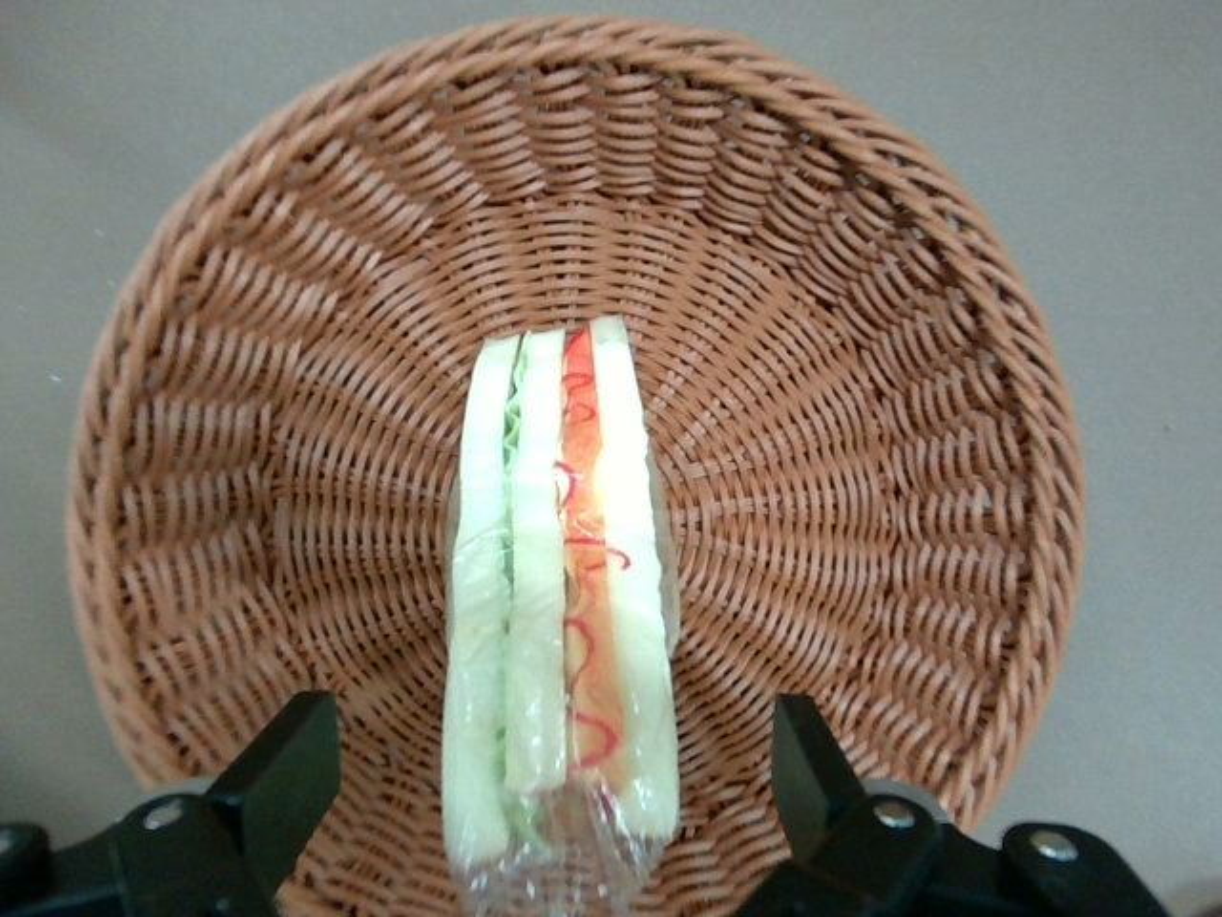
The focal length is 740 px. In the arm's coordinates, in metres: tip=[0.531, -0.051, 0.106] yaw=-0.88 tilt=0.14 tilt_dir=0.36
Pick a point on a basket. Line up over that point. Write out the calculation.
Basket: pixel (863, 434)
Going straight down, the gripper lands at: (561, 705)
Error right in the picture ≈ 0.104 m
Error up in the picture ≈ 0.060 m
Picture right, in the arm's axes = (cos(yaw), sin(yaw)) = (cos(-0.88), sin(-0.88)) = (0.637, -0.771)
Picture up, in the arm's axes = (-sin(yaw), cos(yaw)) = (0.771, 0.637)
Move = error right * picture right + error up * picture up = 0.104 * (0.637, -0.771) + 0.060 * (0.771, 0.637) = (0.113, -0.042) m
Goal = tip + move = (0.531, -0.051) + (0.113, -0.042) = (0.644, -0.093) m
Distance to move = sqrt(0.113^2 + (-0.042)^2) = 0.121 m
Already lined up (within 0.02 m)? 0.121 >= 0.02, so no
